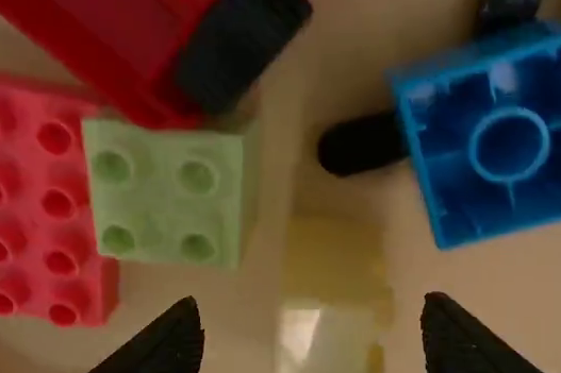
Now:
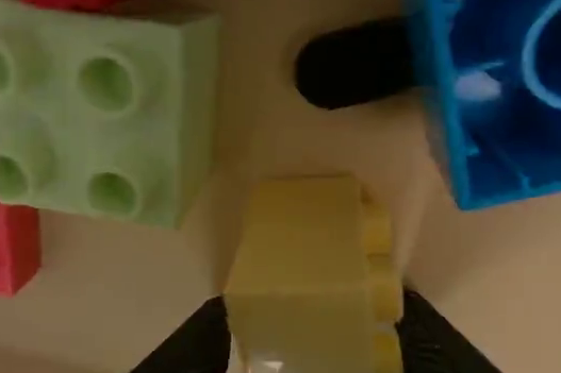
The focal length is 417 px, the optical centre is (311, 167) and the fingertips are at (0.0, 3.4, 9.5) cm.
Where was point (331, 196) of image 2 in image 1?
[347, 237]
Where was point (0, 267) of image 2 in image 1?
[94, 303]
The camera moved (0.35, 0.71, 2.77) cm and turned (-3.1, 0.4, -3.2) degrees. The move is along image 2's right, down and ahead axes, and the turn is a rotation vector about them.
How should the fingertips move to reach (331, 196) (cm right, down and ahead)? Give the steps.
Same point in image 1: (347, 237)
Lens distortion: small
Corrected for the turn = (347, 237) rotated by (3.1, -0.4, 3.2) degrees = (341, 216)
Shift in y = 216 - 196 = 20 px
Pixels from centre = 216 - 167 = 49 px
Depth = (focal length * move down - pixels from centre * move ahead) / shift = (417 * 0.71 - 49 * 2.77) / 20 = (296.07 - 135.73) / 20 = 160.34 / 20 = 8.0 cm
Right of the camera = (x - centre x) * depth / focal length = (331 - 311) * 8.0 / 417 = 0.4 cm
Down from the camera = (y - centre y) * depth / focal length = (196 - 167) * 8.0 / 417 = 0.6 cm
Offset = (right, down, depth) - fingertips = (0.4, 0.6, 8.0) - (0.0, 3.4, 9.5) = (0.4, -2.8, -1.5) cm
Between the fingers? no
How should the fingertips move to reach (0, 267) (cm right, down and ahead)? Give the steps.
Same point in image 1: (94, 303)
Lens distortion: small
Corrected for the turn = (94, 303) rotated by (3.1, -0.4, 3.2) degrees = (87, 267)
Shift in x = 87 - 0 = 87 px
Pixels from centre = 87 - 311 = -224 px
Depth = (focal length * move right - pixels from centre * move ahead) / shift = (417 * 0.35 - (-224) * 2.77) / 87 = (145.95 - (-620.48)) / 87 = 766.43 / 87 = 8.8 cm
Right of the camera = (x - centre x) * depth / focal length = (0 - 311) * 8.8 / 417 = -6.6 cm
Down from the camera = (y - centre y) * depth / focal length = (267 - 167) * 8.8 / 417 = 2.1 cm
Offset = (right, down, depth) - fingertips = (-6.6, 2.1, 8.8) - (0.0, 3.4, 9.5) = (-6.6, -1.3, -0.7) cm
Between the fingers? no
